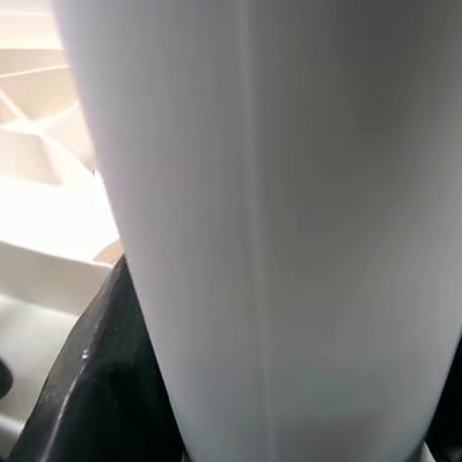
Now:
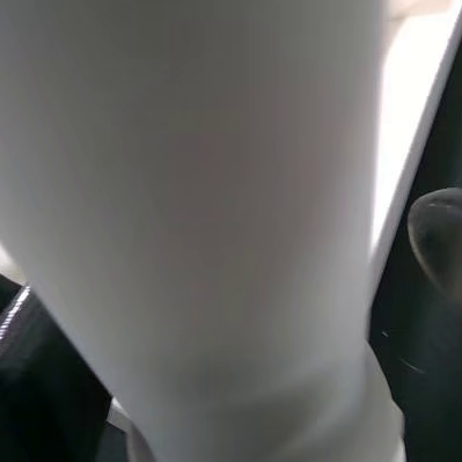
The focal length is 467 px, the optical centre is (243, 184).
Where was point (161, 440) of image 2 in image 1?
out of view
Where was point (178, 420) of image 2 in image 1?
out of view
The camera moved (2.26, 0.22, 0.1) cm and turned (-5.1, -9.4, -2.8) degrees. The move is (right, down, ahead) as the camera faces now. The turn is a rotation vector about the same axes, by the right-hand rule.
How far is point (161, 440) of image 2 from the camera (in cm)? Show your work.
Match in image 1: out of view, so can't triangulate
Depth by eye ≈ 6.7 cm
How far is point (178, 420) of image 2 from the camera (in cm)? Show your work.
Match in image 1: out of view, so can't triangulate
Depth by eye ≈ 6.3 cm
